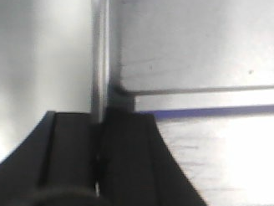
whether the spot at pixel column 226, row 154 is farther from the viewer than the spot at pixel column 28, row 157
yes
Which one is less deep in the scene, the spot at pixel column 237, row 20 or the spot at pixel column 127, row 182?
spot at pixel column 127, row 182
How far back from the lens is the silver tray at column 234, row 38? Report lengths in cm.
15.9
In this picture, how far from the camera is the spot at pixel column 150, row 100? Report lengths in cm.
15.8
